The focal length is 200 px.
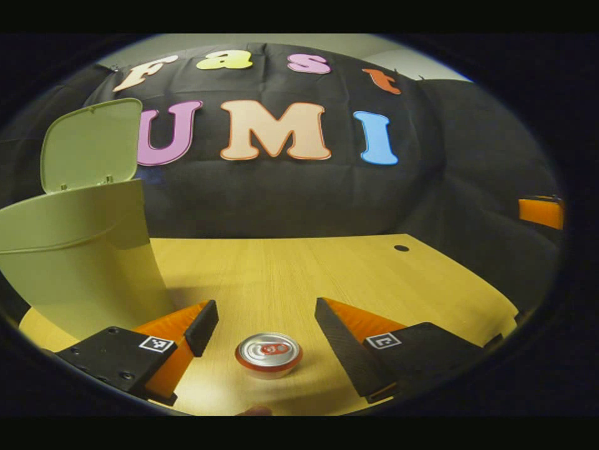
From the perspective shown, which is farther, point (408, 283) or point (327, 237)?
point (327, 237)

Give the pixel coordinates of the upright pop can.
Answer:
[268,354]

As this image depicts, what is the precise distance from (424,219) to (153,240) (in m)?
1.184

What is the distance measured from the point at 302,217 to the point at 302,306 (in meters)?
0.408

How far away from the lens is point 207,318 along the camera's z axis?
0.368 feet

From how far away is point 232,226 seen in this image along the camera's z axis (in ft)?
2.225

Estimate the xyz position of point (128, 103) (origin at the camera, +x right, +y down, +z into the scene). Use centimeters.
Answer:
(-24.5, -21.8, 15.2)

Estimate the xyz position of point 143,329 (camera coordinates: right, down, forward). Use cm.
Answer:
(-8.6, 7.0, 7.0)

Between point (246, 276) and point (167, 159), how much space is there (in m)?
0.512

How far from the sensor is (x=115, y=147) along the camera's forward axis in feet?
0.564

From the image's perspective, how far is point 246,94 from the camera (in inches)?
19.95

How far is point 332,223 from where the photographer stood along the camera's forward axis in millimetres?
737

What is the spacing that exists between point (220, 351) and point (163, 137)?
0.711m

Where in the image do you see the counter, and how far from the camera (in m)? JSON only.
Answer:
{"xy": [304, 275], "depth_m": 0.485}

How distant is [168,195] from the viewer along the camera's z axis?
1.908 feet

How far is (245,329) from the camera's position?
282 millimetres

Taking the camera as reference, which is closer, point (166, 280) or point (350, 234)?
point (166, 280)

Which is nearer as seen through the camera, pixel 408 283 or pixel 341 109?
pixel 408 283

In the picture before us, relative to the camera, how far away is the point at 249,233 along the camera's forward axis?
0.702m
